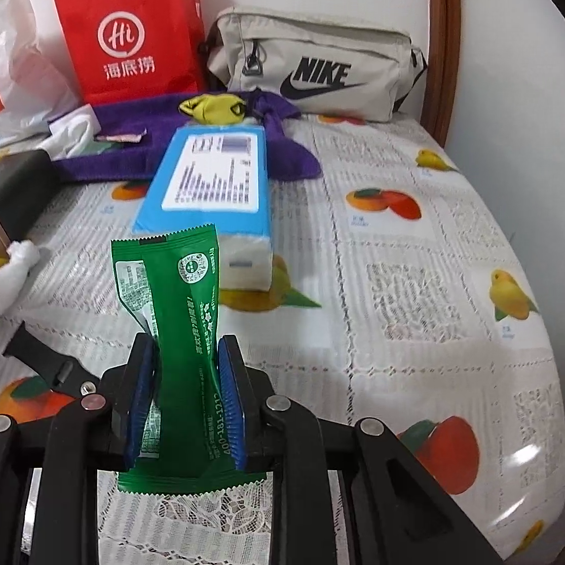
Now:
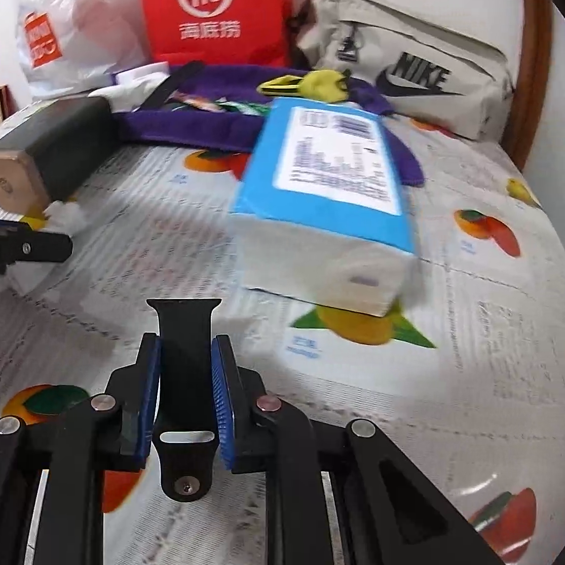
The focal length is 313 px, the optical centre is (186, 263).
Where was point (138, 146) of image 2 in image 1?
[75, 186]
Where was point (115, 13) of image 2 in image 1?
[47, 62]
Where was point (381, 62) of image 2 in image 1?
[283, 70]
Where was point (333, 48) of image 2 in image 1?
[239, 66]
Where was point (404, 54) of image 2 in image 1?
[303, 59]
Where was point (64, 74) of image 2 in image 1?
[8, 124]
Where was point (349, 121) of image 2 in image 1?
[232, 140]
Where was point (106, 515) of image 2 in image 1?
hidden
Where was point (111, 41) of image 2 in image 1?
[45, 89]
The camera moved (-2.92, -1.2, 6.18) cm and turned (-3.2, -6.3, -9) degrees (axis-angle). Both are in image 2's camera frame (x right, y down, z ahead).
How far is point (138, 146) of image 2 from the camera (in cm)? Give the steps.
Match in image 1: (75, 186)
Lens distortion: too large to triangulate
Depth ≈ 30.5 cm
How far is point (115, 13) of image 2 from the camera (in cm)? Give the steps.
Match in image 1: (47, 62)
Lens distortion: too large to triangulate
Depth ≈ 40.2 cm
